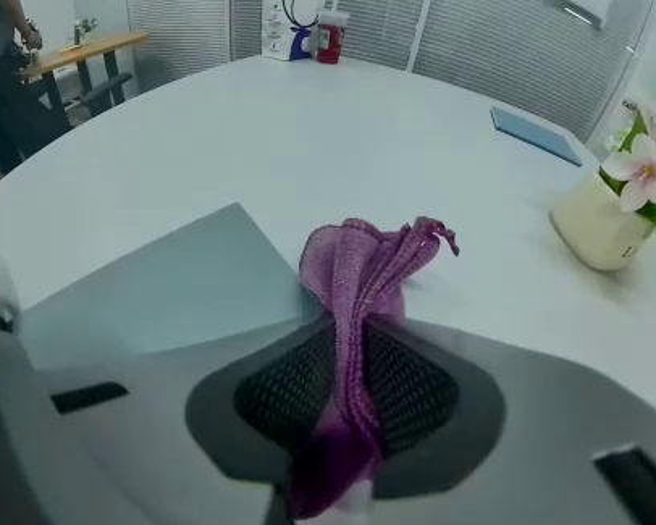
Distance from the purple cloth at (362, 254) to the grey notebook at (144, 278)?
approx. 0.14 metres
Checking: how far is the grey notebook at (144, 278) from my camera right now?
approx. 0.14 metres
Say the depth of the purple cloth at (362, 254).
approx. 0.11 metres
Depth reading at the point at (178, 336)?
approx. 0.13 metres
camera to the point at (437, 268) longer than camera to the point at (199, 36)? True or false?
false
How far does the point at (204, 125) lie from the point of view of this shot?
approx. 0.27 metres
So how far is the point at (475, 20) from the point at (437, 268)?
approx. 1.31 metres
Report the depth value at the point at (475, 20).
approx. 0.63 metres
